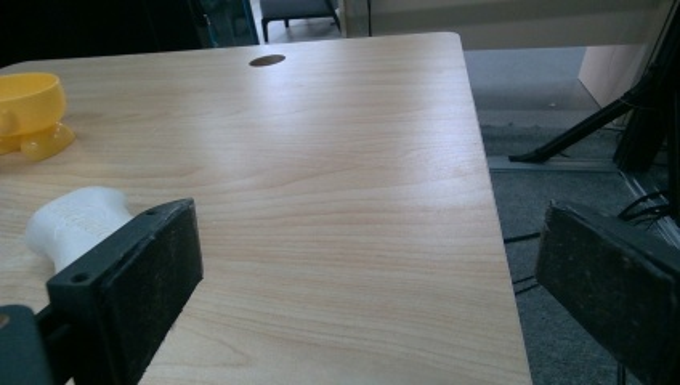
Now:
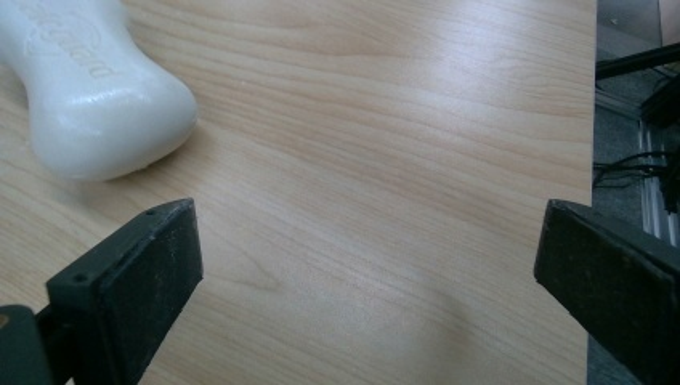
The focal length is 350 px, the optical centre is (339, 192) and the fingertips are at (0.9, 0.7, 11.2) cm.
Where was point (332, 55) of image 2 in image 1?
[279, 186]
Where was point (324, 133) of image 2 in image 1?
[278, 240]
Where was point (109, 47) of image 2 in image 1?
[111, 218]
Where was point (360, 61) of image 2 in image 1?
[300, 184]
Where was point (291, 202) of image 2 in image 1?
[254, 295]
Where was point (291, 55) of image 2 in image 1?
[248, 195]
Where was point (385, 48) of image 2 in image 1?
[320, 171]
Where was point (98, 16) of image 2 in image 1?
[105, 204]
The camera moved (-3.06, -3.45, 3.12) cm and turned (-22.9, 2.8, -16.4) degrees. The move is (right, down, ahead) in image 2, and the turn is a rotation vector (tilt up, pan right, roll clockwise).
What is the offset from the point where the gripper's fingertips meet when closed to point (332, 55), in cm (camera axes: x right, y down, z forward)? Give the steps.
In image 1: (279, 186)
Lens distortion: small
Without the rotation = (279, 186) rotated by (22.9, -2.8, 16.4) degrees = (280, 16)
Parallax in x = 280 - 332 = -52 px
Pixels from centre = 280 - 339 = -59 px
Depth = (focal length * move right - pixels from centre * move ahead) / parallax = (350 * (-3.06) - (-59) * 3.12) / (-52) = (-1071 - (-184.08)) / (-52) = -886.92 / (-52) = 17.1 cm
Right of the camera = (x - centre x) * depth / focal length = (332 - 339) * 17.1 / 350 = -0.3 cm
Down from the camera = (y - centre y) * depth / focal length = (55 - 192) * 17.1 / 350 = -6.7 cm
Offset = (right, down, depth) - fingertips = (-0.3, -6.7, 17.1) - (0.9, 0.7, 11.2) = (-1.2, -7.4, 5.9) cm
If I closed now, would that point be between the fingertips? no
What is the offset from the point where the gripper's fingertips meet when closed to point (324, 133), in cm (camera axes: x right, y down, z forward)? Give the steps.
In image 1: (278, 240)
Lens distortion: small
Without the rotation = (278, 240) rotated by (22.9, -2.8, 16.4) degrees = (267, 76)
Parallax in x = 267 - 324 = -57 px
Pixels from centre = 267 - 339 = -72 px
Depth = (focal length * move right - pixels from centre * move ahead) / parallax = (350 * (-3.06) - (-72) * 3.12) / (-57) = (-1071 - (-224.64)) / (-57) = -846.36 / (-57) = 14.8 cm
Right of the camera = (x - centre x) * depth / focal length = (324 - 339) * 14.8 / 350 = -0.6 cm
Down from the camera = (y - centre y) * depth / focal length = (133 - 192) * 14.8 / 350 = -2.5 cm
Offset = (right, down, depth) - fingertips = (-0.6, -2.5, 14.8) - (0.9, 0.7, 11.2) = (-1.5, -3.2, 3.6) cm
If I closed now, would that point be between the fingertips? no
